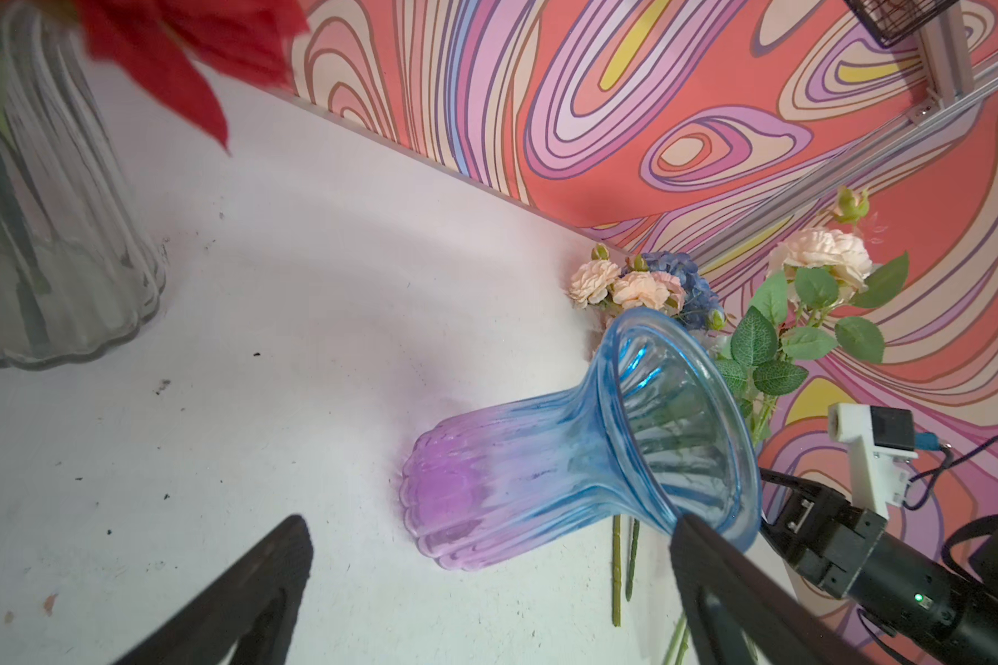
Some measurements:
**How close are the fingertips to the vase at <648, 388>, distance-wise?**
145 mm

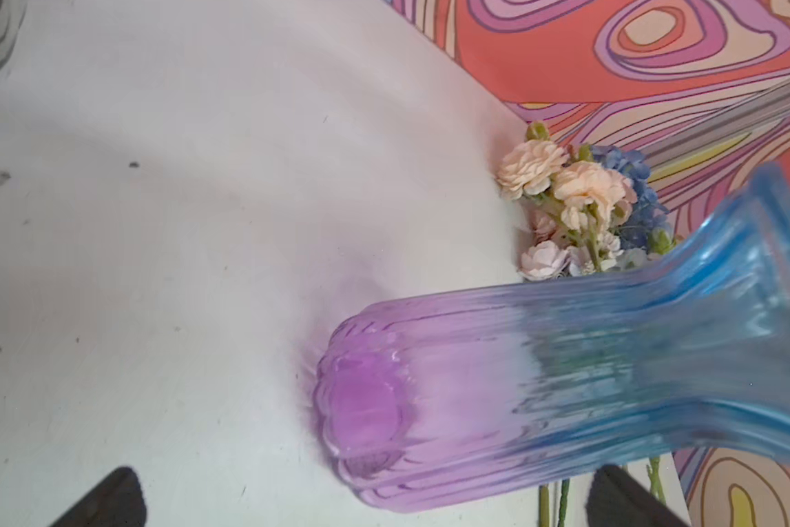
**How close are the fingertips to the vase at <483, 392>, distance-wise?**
109 mm

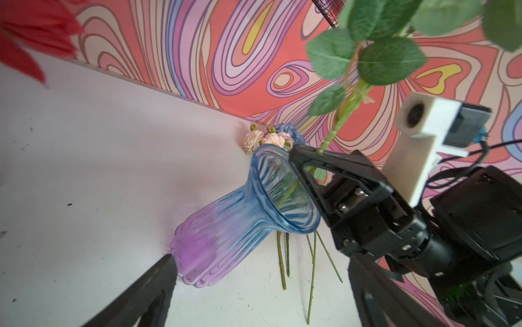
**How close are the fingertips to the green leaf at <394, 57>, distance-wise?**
147 mm

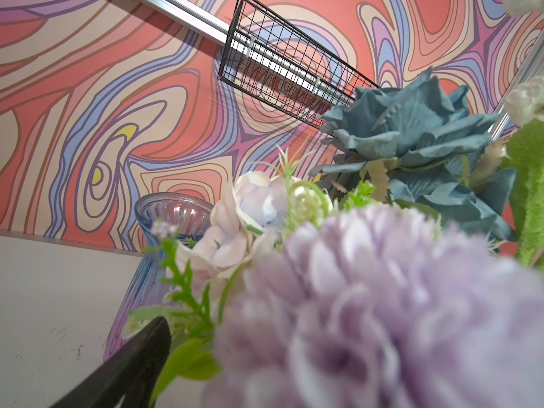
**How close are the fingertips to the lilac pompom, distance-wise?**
55 mm

